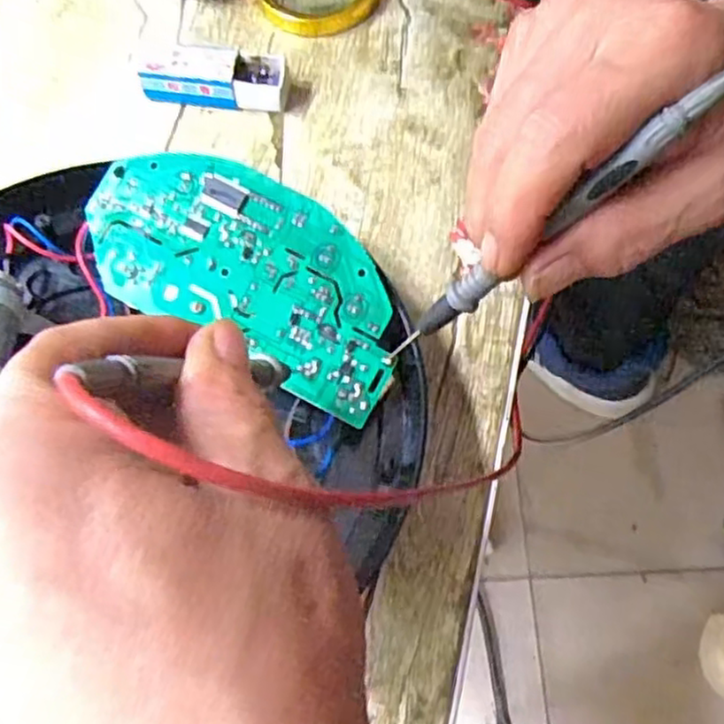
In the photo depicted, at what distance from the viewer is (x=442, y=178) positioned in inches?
13.53

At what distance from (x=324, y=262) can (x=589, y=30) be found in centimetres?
12.8

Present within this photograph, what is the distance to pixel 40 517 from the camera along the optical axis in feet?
0.357

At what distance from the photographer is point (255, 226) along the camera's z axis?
0.289m

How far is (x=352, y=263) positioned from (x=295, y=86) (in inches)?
5.34

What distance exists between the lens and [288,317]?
11.13 inches

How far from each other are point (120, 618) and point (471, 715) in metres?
0.673

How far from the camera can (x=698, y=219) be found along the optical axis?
221 mm

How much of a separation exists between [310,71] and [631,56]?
213mm

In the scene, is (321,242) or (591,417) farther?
(591,417)

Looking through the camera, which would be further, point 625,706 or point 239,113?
point 625,706

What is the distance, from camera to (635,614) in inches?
28.52

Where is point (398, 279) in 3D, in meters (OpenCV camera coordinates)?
(0.017, -0.039, 0.326)

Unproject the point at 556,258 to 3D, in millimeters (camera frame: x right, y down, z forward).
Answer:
(63, -34, 225)

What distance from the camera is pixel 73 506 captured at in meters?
0.111

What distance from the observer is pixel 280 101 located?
1.160 ft

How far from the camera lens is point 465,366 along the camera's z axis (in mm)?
310

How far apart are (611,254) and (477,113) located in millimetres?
163

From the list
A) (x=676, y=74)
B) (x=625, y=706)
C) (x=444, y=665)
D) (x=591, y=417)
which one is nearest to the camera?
(x=676, y=74)

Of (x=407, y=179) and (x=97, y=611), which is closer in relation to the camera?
(x=97, y=611)

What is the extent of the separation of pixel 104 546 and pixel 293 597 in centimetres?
3.2

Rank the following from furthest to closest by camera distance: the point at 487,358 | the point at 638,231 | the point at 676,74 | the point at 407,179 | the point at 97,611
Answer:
the point at 407,179
the point at 487,358
the point at 638,231
the point at 676,74
the point at 97,611

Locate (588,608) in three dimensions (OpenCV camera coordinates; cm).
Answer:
(23.5, 25.6, 72.4)
